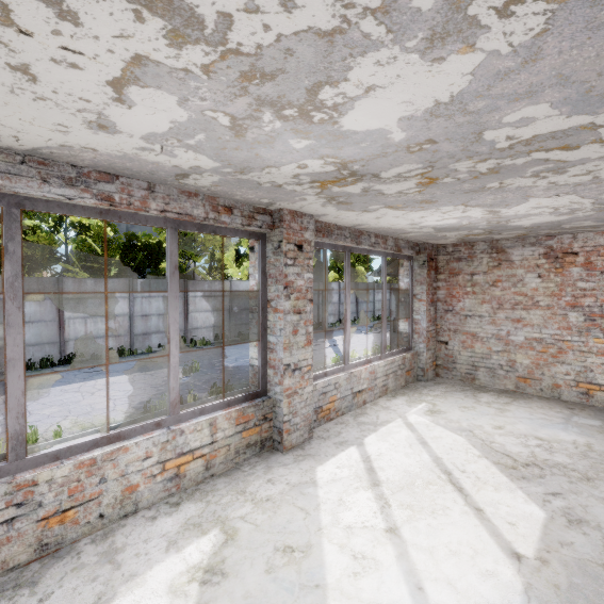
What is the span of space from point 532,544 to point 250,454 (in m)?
3.00

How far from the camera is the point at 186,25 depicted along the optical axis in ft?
4.31

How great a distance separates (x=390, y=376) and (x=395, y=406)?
2.80 feet

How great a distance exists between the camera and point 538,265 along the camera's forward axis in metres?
6.70

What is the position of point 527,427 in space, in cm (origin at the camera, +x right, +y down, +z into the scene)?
(353, 195, 525)

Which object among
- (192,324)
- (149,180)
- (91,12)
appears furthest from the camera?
(192,324)

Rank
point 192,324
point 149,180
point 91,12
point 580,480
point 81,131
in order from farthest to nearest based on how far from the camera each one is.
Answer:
point 192,324
point 580,480
point 149,180
point 81,131
point 91,12

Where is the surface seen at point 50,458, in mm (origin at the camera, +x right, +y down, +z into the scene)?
(-2108, 1313, 2949)

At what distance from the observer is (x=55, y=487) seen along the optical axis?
2.89 meters

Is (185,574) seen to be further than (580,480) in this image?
No

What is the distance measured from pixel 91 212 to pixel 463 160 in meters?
3.22

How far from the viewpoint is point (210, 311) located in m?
20.5

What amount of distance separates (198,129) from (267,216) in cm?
225

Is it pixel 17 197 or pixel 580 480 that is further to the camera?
pixel 580 480

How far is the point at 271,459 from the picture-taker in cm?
436

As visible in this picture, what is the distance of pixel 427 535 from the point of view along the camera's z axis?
302cm

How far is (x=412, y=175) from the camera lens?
120 inches

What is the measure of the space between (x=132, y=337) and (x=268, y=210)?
51.1ft

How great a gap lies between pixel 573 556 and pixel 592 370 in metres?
4.75

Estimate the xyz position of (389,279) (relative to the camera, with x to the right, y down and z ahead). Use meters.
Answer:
(9.83, -2.54, 37.89)

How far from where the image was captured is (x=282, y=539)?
300cm

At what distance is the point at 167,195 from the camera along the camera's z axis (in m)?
3.47

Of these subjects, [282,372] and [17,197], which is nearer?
[17,197]
